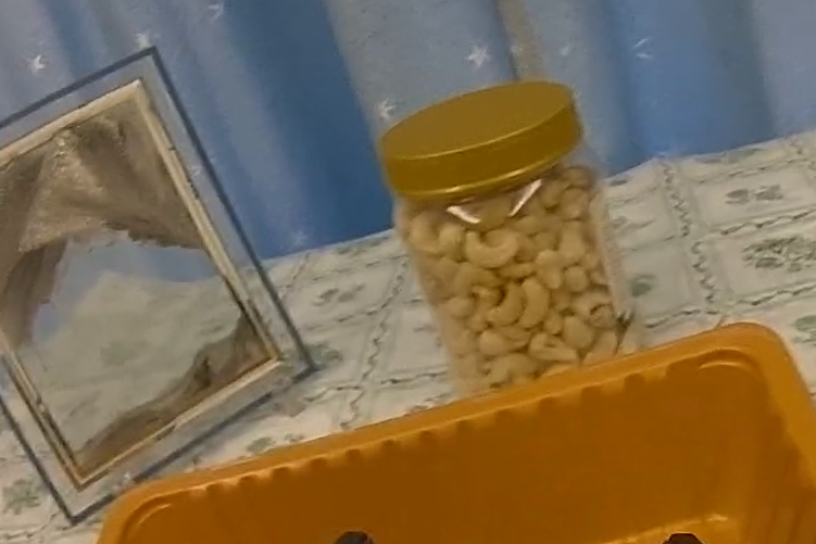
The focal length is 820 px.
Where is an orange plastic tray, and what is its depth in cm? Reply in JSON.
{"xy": [559, 479], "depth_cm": 29.4}
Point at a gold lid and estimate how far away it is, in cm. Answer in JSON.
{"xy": [479, 141], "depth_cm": 33.2}
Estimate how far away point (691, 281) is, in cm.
45.0
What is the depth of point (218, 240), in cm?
44.1
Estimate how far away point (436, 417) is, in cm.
29.2
